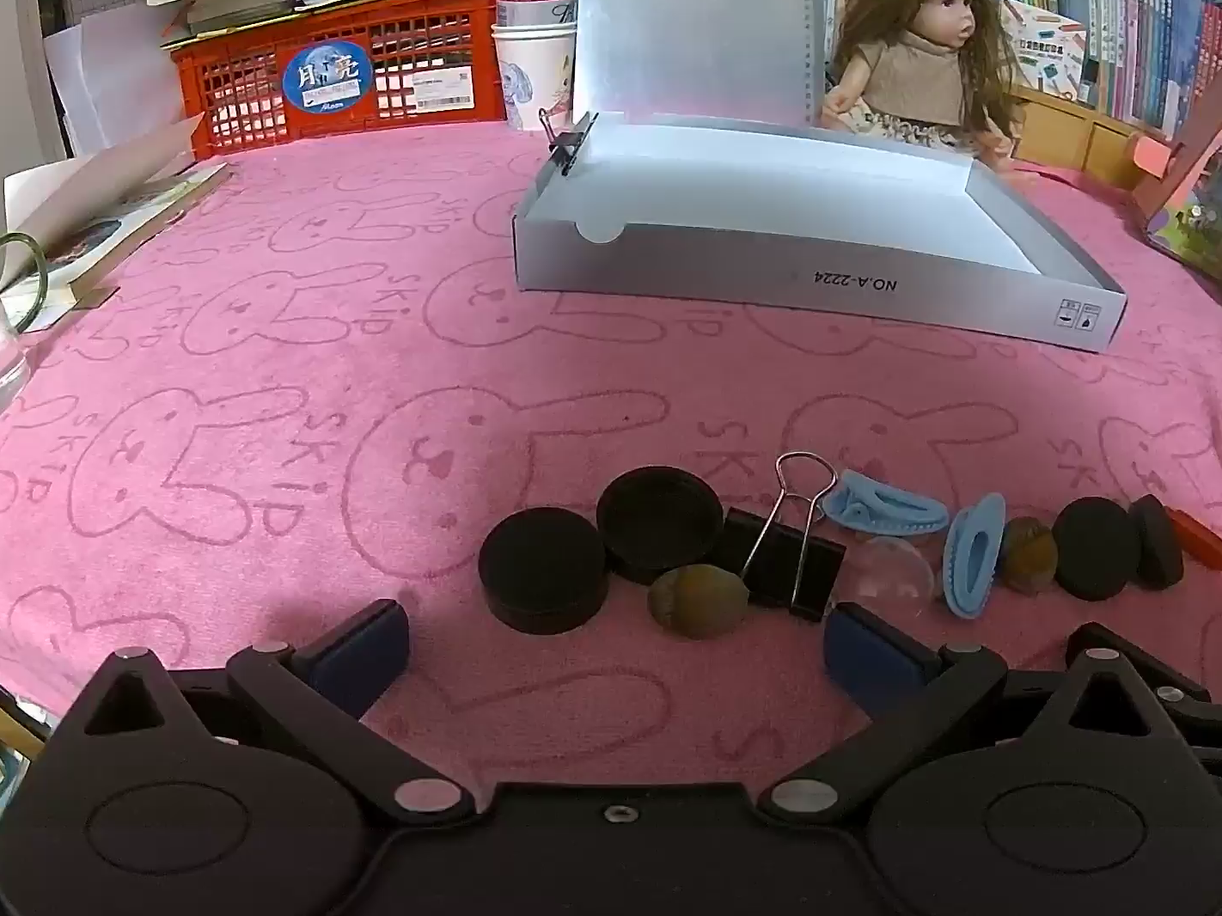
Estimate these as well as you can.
Query: Is a red crate in the frame?
Result: Yes
Query: Where in the image can you see a black binder clip? Answer "NOT_FOUND" if you can't see it.
Result: 783,559
Query: is there a black round cap here
Result: Yes
Query: Before the grasp: does the brown stone at 697,601 fit within a 3.7cm grip aperture? Answer "NOT_FOUND" if you can't see it.
Result: Yes
